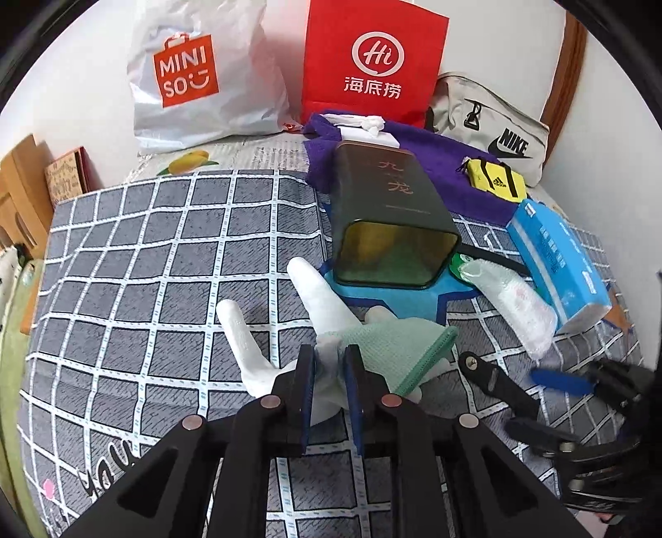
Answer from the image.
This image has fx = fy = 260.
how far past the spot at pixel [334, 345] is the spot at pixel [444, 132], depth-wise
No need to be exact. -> I'd say 272 mm.
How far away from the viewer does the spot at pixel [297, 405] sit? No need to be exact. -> Depth: 77 mm.
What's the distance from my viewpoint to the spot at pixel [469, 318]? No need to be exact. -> That's 177 mm.
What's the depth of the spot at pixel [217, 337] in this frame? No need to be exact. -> Looks like 148 mm.
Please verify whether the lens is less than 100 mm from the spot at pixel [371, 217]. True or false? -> false
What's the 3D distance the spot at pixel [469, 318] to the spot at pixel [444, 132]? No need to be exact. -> Looks like 412 mm.
